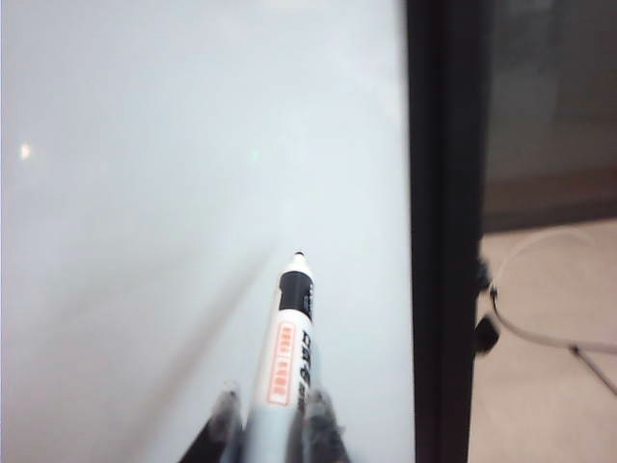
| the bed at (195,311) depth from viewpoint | no bed in view |
| camera depth of point (359,179) | 24 cm |
| whiteboard (x, y) | (174,174) |
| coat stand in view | 0 |
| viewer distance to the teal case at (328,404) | teal case not visible |
